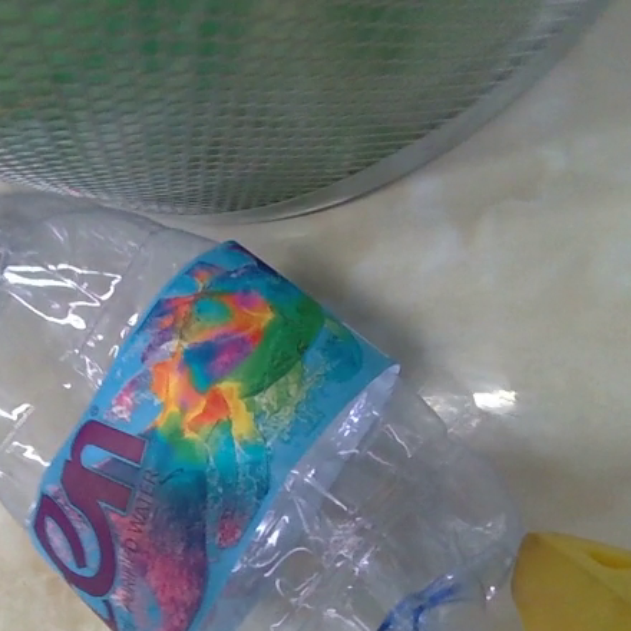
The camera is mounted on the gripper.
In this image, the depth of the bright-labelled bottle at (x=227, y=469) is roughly 10 cm.
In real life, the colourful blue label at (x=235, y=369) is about 8 cm long.
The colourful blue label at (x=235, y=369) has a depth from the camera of 11 cm.
